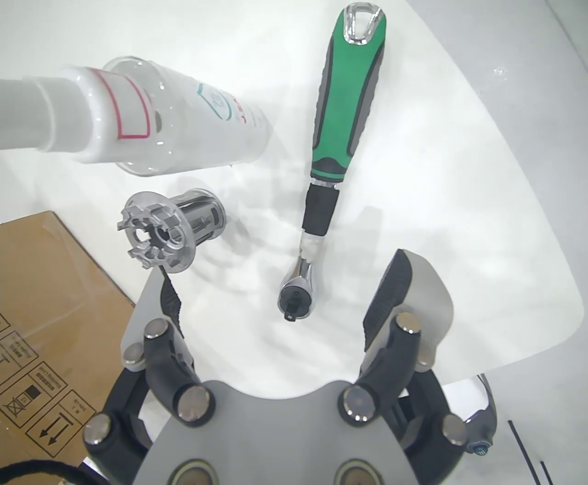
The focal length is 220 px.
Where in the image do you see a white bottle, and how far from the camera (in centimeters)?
(151, 123), 6.9 centimeters

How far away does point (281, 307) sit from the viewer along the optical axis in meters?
0.18

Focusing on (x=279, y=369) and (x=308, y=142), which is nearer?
(x=308, y=142)

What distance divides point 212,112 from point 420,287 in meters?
0.11

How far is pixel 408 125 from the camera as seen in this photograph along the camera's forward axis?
13.1cm

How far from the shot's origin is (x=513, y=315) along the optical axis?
6.15 inches

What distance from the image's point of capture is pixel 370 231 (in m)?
0.16

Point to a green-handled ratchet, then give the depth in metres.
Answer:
[342,106], 0.110 metres

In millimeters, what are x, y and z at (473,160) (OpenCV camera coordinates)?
(113, -50, 128)

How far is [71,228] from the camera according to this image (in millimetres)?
254

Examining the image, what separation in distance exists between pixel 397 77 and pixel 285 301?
0.17 metres

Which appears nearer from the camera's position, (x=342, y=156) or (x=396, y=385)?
(x=396, y=385)

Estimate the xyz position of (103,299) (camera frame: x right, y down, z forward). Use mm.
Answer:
(-217, 68, 252)

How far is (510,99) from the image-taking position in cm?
11.1

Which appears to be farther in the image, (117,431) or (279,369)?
(279,369)

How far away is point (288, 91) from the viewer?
140mm

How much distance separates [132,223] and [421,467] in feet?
0.58

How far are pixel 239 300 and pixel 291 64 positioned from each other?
203 mm

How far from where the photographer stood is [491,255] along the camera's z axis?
5.74 inches
